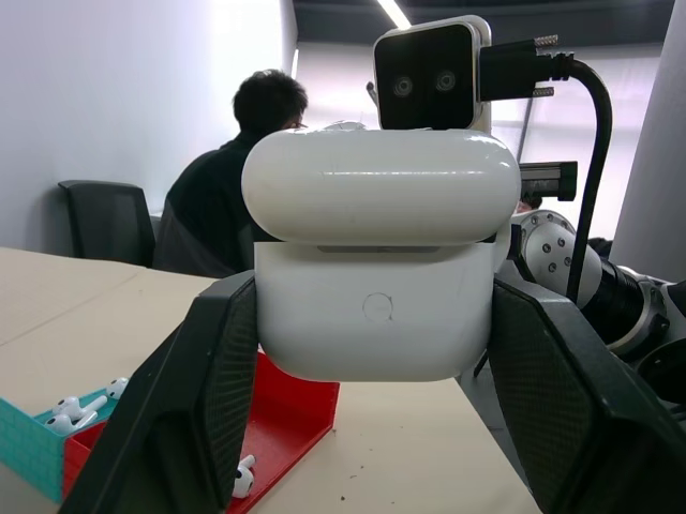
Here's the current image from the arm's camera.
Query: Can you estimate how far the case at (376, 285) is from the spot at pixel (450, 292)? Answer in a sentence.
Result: The segment joining the spot at pixel (450, 292) and the case at (376, 285) has a length of 0.6 in.
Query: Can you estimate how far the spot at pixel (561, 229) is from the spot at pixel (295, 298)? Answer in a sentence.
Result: The segment joining the spot at pixel (295, 298) and the spot at pixel (561, 229) has a length of 8.4 in.
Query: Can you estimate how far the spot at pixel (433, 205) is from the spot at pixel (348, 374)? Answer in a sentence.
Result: The segment joining the spot at pixel (348, 374) and the spot at pixel (433, 205) has a length of 1.6 in.
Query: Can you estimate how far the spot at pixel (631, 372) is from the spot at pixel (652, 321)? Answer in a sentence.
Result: The segment joining the spot at pixel (652, 321) and the spot at pixel (631, 372) has a length of 9.4 in.
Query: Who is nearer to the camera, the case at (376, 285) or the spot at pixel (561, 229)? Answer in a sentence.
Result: Of the case at (376, 285) and the spot at pixel (561, 229), nearest the camera position is the case at (376, 285).
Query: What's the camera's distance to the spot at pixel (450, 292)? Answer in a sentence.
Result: The z-distance from the camera to the spot at pixel (450, 292) is 3.3 in.
